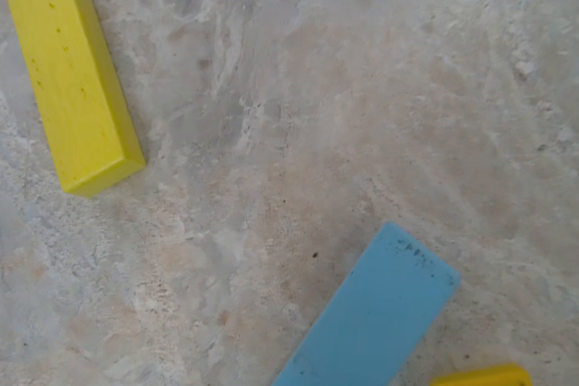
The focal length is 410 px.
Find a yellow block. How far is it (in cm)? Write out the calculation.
Position in the image: (96, 152)
Edges: (33, 88), (112, 63)
Size in pixels = √((112 − 33)² + (88 − 63)²) = 83 px
Actual size ≈ 3.1 cm
Distance from the camera = focal length × actual size / size in pixels = 410 × 3.1 / 83 = 15.3 cm
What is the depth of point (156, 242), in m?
0.16
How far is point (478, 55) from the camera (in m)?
0.14
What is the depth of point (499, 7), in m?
0.14
